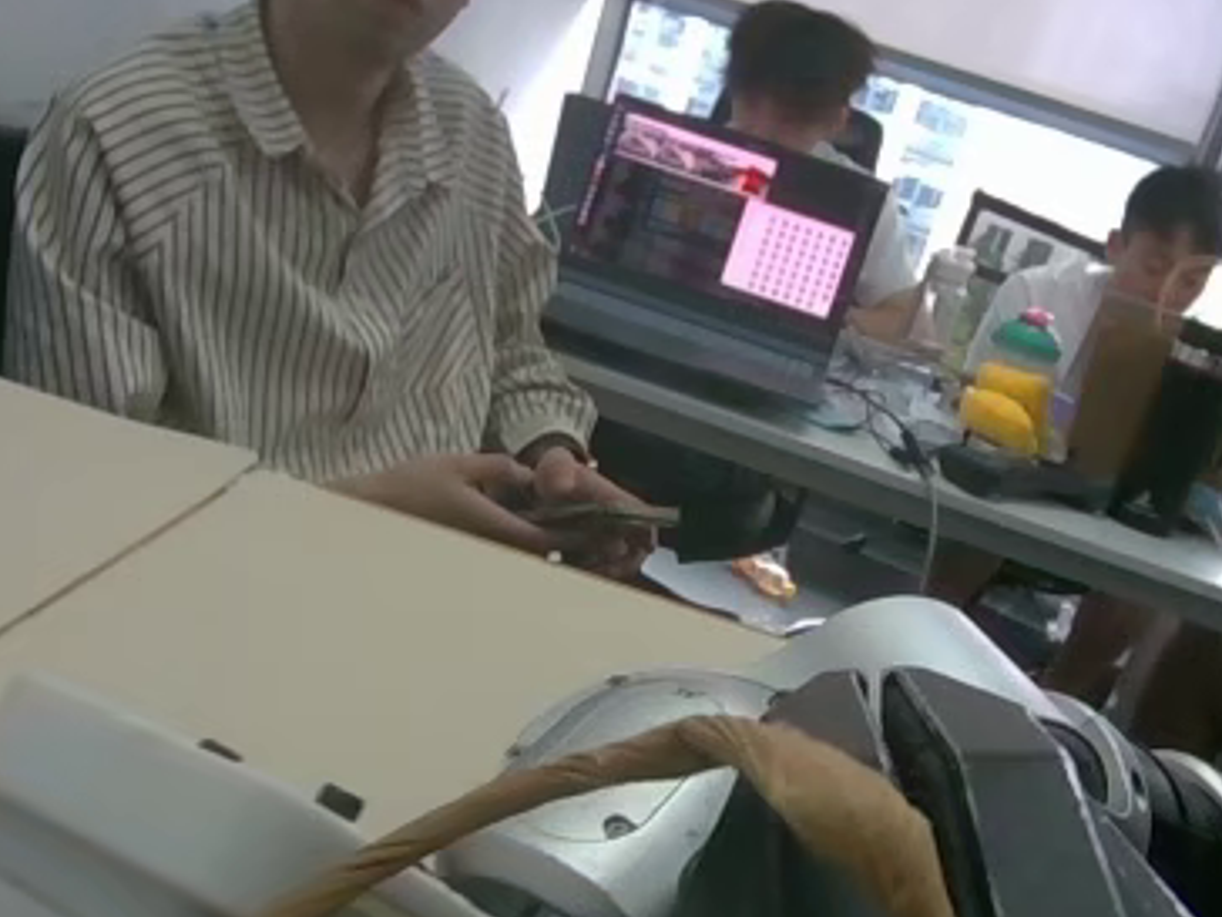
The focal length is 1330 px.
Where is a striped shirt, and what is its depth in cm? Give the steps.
Position in the image: (206, 290)
Edges: (29, 154), (538, 324)
Apparent span = sqrt((538 - 29)^2 + (324 - 154)^2) = 537 px
Actual span ≈ 40.1 cm
Distance from the camera = focal length * actual span / apparent span = 1330 * 40.1 / 537 = 99.3 cm
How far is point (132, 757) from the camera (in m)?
0.121
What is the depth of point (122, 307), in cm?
96.9
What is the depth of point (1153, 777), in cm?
29.8
